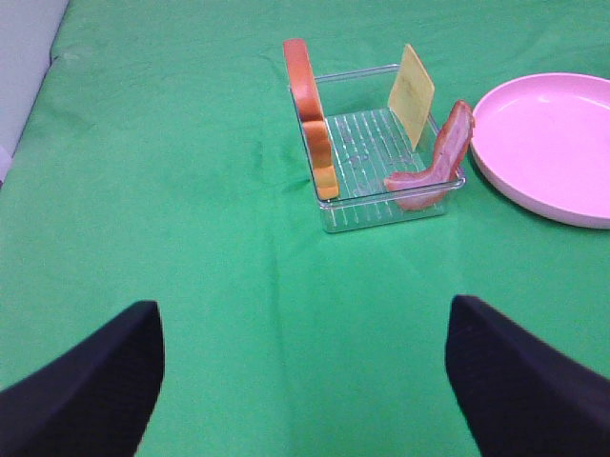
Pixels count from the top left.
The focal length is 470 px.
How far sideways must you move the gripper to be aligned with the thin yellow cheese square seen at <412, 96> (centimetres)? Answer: 12.2 centimetres right.
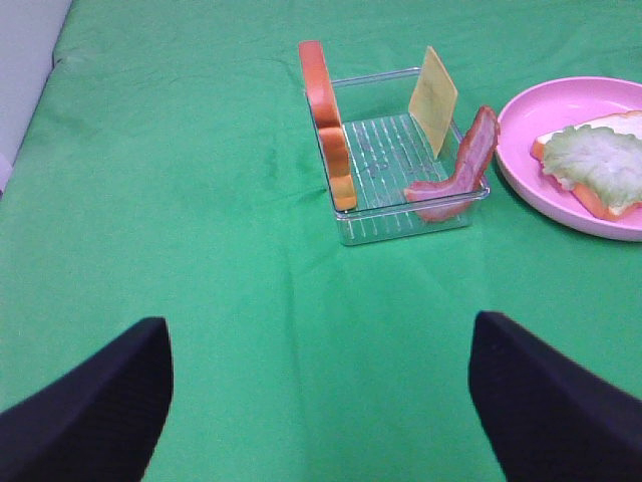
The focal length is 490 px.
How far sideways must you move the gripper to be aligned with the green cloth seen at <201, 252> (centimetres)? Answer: 10.4 centimetres left.
